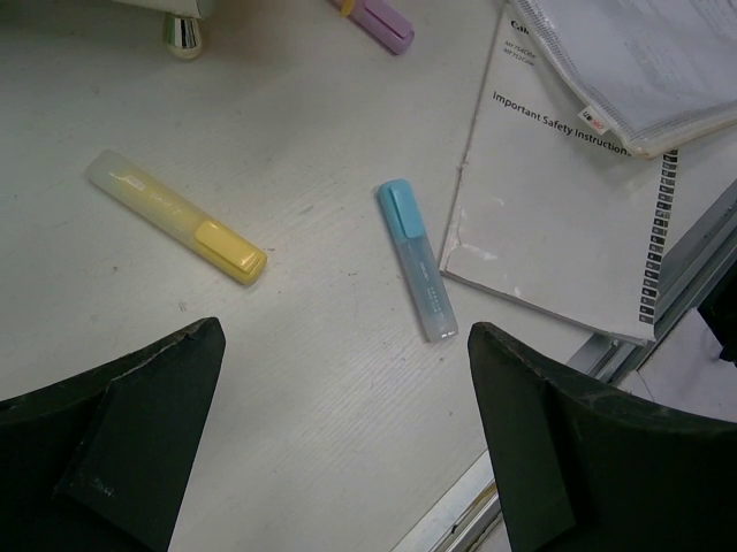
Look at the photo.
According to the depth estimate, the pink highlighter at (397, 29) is 34.3 cm from the camera.
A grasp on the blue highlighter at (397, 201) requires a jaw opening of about 2.2 cm.
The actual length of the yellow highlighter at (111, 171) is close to 12.2 cm.
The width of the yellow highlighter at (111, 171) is 2.2 cm.
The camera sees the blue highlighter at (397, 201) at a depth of 31.5 cm.
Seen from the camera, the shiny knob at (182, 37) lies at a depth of 29.1 cm.
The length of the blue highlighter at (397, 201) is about 11.6 cm.
